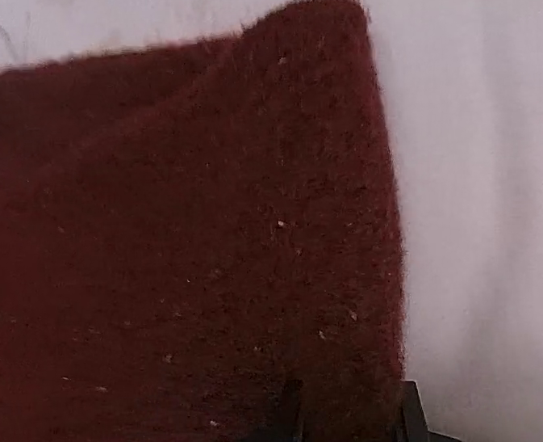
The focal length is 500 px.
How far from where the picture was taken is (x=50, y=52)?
21.0cm

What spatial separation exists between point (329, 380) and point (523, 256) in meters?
0.059

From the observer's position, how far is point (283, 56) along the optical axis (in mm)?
131

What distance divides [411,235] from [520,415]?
54mm

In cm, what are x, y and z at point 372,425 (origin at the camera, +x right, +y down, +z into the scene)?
(2.0, 4.3, 9.7)

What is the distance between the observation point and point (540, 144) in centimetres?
12.3

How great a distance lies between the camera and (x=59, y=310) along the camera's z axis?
0.457 ft

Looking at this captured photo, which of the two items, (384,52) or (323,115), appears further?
(384,52)

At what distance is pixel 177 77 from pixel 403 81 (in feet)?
0.237

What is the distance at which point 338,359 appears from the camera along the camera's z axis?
0.105m

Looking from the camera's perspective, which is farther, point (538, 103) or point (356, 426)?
point (538, 103)

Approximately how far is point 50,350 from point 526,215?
0.141 metres

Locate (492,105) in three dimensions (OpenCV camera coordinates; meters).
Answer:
(0.063, -0.035, 0.132)

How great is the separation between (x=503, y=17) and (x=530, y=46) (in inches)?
0.58

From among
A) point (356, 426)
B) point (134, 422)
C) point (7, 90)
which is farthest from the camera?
point (7, 90)

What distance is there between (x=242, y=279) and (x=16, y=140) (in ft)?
0.397

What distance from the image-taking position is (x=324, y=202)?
0.118 metres

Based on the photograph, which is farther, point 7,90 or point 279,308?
point 7,90

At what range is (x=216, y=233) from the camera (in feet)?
0.417

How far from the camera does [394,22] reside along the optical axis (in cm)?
15.3

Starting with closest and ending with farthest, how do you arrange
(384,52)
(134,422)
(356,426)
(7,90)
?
(356,426)
(134,422)
(384,52)
(7,90)

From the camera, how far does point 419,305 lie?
0.119 m

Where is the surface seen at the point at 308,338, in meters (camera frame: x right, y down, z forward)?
(0.008, 0.026, 0.110)
